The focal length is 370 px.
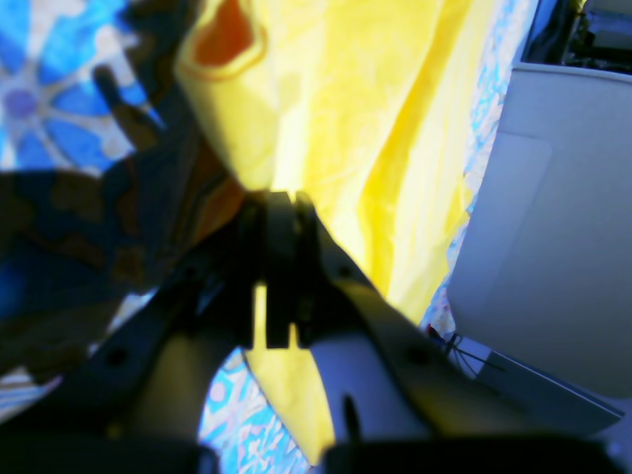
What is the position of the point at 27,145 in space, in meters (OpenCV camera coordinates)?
(-0.062, -0.020, 0.073)

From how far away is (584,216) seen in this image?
73.5 centimetres

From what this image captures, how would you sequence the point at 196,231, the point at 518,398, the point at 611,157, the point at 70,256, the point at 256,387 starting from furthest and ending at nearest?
the point at 518,398
the point at 611,157
the point at 256,387
the point at 196,231
the point at 70,256

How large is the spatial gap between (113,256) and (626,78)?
72.3cm

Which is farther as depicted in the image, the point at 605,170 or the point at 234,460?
the point at 605,170

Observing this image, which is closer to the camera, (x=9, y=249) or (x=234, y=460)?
(x=9, y=249)

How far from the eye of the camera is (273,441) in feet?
0.834

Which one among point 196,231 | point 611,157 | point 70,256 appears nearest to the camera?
point 70,256

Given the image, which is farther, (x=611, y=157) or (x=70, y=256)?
(x=611, y=157)

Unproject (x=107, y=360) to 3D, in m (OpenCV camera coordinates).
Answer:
(-0.036, 0.021, 0.060)

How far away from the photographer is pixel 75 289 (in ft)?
0.301

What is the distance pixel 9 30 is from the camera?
0.065m

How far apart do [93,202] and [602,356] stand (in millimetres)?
1147

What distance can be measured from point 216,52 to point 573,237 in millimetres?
856

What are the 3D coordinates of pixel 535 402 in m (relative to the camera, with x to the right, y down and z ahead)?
(0.870, 0.666, 1.568)

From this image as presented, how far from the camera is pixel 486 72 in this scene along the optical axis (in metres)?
0.482

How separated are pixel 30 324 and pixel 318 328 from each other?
72 mm

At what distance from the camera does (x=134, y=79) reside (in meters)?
0.090

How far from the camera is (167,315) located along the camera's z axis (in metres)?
0.071

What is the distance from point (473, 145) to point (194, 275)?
0.587m

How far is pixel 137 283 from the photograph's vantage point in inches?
4.31

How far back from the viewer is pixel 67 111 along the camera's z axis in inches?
3.08

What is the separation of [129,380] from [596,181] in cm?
81.9
